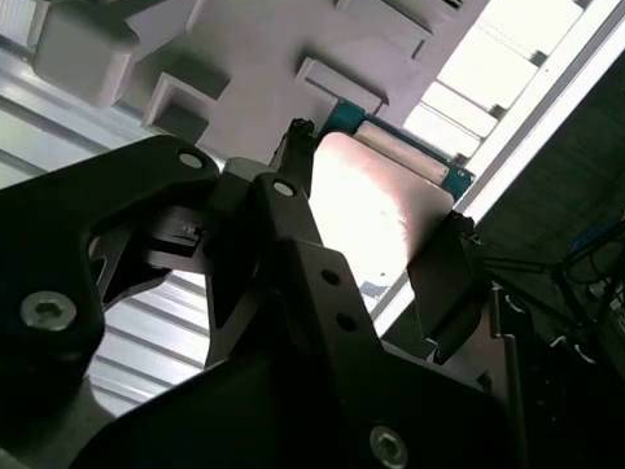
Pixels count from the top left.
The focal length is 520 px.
depth of the spot at (559,119)
Answer in a sentence.
Answer:
The camera sees the spot at (559,119) at a depth of 326 mm.
How far is the spot at (598,331) from where the picture was taken? Use a full sentence.
Answer:
The distance from the camera to the spot at (598,331) comes out to 1044 mm.
What is the direct line distance between the spot at (598,331) and the spot at (559,119)? Reply in plain English.
Answer:
Straight-line distance, the spot at (598,331) to the spot at (559,119): 884 mm.
What is the depth value of the spot at (597,197)? Answer in a sentence.
Answer:
Seen from the camera, the spot at (597,197) lies at a depth of 1259 mm.
Distance between the spot at (53,75) and the spot at (91,172) please
Answer in a sentence.
Answer:
The segment joining the spot at (53,75) and the spot at (91,172) has a length of 117 mm.
